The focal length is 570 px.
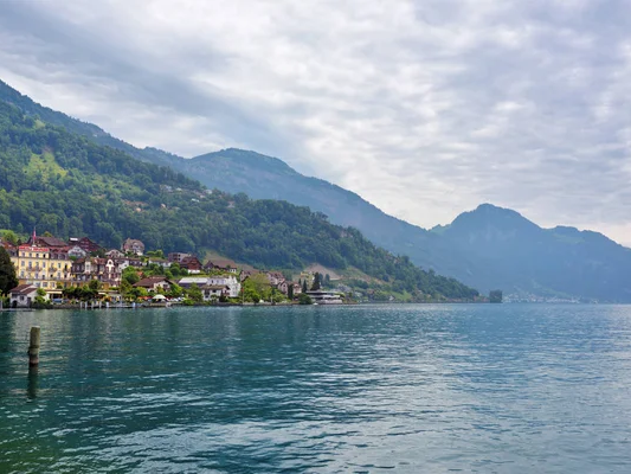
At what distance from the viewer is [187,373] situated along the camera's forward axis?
46.6 m

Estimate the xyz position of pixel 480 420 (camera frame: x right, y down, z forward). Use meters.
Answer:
(9.26, 10.32, 32.47)

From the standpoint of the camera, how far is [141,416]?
31.3m

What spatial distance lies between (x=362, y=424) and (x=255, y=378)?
53.2 feet

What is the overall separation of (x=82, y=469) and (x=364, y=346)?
53640 millimetres

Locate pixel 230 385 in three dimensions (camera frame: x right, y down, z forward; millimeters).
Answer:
(-6226, 10872, 41765)

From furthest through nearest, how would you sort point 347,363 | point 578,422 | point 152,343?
point 152,343, point 347,363, point 578,422

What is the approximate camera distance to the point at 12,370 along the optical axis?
45.9 meters

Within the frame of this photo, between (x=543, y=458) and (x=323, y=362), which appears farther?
(x=323, y=362)

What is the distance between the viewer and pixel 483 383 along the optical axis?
44981mm

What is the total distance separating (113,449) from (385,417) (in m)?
14.8

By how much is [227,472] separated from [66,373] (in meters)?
27.3

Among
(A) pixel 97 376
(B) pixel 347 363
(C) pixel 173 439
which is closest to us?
(C) pixel 173 439

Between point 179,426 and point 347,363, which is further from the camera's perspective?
point 347,363

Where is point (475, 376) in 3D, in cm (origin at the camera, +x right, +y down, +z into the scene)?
(1350, 1179, 4874)

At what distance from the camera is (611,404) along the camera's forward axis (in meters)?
37.7

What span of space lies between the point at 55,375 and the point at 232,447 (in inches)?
953

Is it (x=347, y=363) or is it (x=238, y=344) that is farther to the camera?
(x=238, y=344)

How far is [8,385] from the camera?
129 feet

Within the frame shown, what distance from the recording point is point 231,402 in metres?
35.9

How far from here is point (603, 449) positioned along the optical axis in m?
27.4

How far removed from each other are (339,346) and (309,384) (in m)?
30.6

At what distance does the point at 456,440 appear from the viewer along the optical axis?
2824cm
